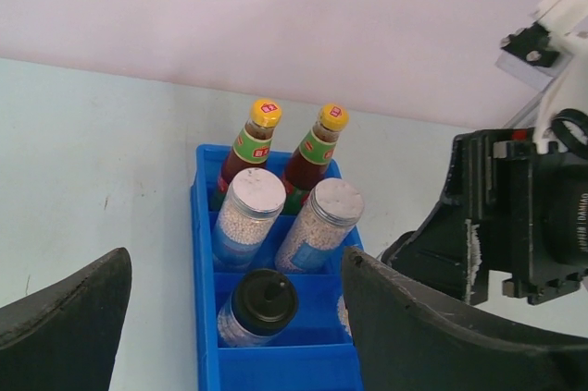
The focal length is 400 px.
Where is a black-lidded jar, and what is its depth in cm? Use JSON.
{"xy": [258, 311], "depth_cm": 37.1}
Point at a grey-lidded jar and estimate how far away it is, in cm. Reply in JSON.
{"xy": [253, 204], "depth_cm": 39.1}
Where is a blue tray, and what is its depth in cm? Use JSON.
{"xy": [285, 384], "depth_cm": 44.7}
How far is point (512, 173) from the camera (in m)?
0.22
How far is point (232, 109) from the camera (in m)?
0.70
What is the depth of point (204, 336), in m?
0.42
